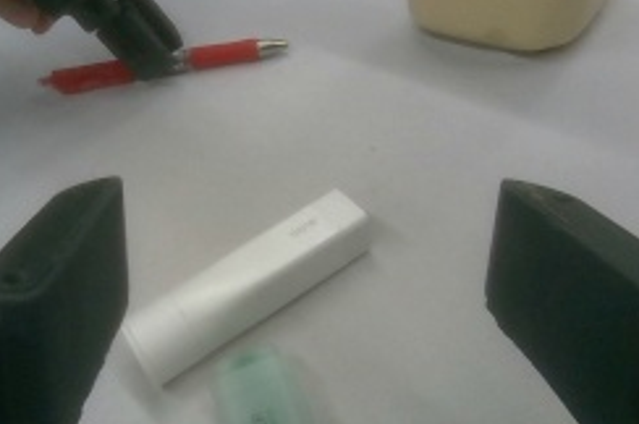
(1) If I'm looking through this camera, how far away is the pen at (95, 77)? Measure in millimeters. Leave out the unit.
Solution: 325
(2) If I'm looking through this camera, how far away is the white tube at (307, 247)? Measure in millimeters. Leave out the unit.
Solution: 188
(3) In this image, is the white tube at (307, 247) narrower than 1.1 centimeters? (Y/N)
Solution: N
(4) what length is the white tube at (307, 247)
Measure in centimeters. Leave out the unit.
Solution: 8.6
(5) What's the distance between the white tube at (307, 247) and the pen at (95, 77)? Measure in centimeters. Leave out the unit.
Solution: 19.2
